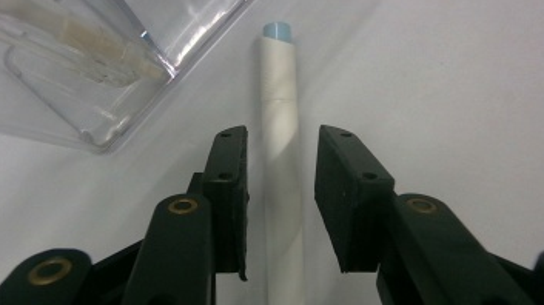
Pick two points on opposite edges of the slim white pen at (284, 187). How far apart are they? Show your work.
Real span ≈ 1.2 cm
Edge pixels: (264, 188), (299, 187)
Span in pixels = sqrt((299 - 264)^2 + (188 - 187)^2) = 35 px
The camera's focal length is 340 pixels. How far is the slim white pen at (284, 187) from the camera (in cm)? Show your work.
Distance from the camera = focal length * real span / span in pixels = 340 * 1.2 / 35 = 11.7 cm
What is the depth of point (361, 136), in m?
0.126
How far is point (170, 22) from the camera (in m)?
0.131
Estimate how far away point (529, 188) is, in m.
0.124
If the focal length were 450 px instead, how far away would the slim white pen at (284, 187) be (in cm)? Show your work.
Distance from the camera = focal length * real span / span in pixels = 450 * 1.2 / 35 = 15.4 cm
